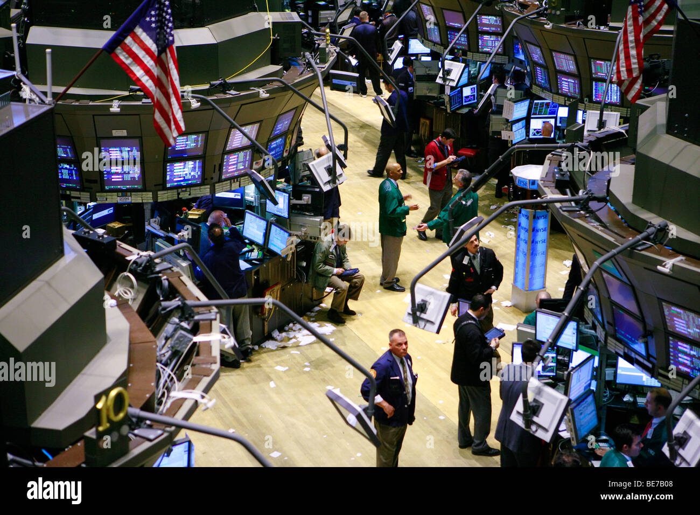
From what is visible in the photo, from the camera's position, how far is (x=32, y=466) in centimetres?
489

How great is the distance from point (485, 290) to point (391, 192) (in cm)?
243

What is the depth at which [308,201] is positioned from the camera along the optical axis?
1234 cm

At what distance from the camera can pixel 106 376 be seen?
5586 mm

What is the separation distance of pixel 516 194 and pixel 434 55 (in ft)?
19.7

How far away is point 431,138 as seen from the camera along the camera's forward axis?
739 inches

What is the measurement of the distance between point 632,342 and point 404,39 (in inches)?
586

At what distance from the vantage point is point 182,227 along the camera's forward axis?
38.8 feet

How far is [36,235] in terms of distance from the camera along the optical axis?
18.1ft

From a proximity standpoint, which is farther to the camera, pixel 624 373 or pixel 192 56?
pixel 192 56

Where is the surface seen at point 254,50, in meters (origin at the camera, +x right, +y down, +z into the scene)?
(-1.37, -2.97, 11.98)

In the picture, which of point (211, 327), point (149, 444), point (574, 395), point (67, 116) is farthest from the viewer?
point (67, 116)

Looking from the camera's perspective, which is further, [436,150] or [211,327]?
[436,150]

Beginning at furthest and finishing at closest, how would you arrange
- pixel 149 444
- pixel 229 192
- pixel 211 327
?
pixel 229 192 → pixel 211 327 → pixel 149 444

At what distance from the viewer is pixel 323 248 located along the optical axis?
11.9 m

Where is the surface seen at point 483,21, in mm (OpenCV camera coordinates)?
(2800, -4941, 17422)

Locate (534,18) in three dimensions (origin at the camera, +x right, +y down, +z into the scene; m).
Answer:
(3.22, -4.17, 14.50)

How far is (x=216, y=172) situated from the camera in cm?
1190

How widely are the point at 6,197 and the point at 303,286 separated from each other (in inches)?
301

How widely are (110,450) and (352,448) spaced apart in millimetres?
5067

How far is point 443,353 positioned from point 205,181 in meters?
4.13

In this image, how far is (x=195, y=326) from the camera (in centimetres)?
653

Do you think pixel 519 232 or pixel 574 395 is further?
pixel 519 232
